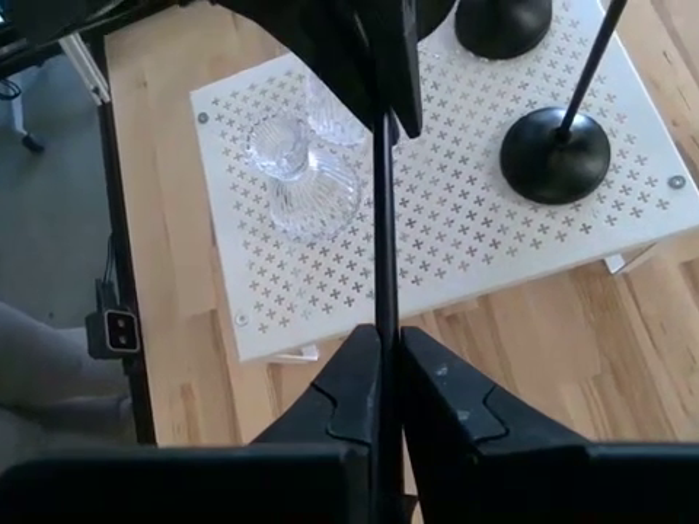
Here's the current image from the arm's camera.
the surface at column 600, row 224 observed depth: 30 cm
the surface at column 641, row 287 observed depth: 43 cm
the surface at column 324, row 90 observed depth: 37 cm
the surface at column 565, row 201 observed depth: 30 cm
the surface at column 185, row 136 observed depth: 58 cm
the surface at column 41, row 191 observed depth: 168 cm
